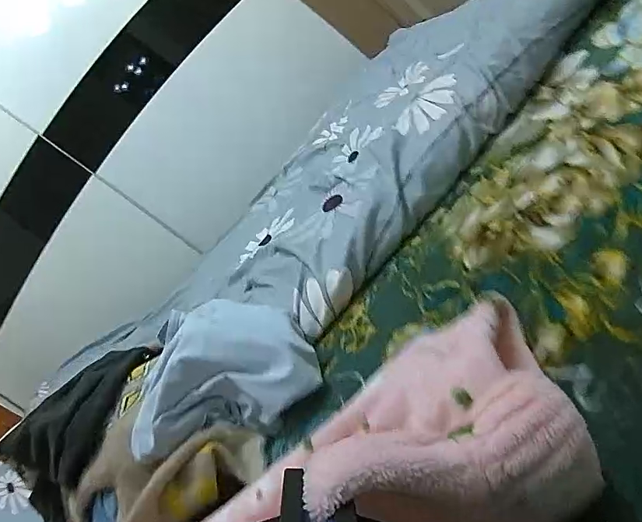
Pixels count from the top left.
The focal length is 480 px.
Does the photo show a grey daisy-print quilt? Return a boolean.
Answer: true
